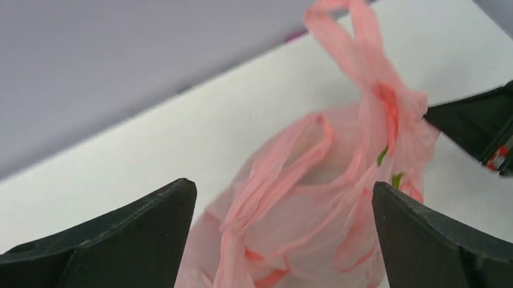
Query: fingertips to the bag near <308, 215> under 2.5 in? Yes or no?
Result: No.
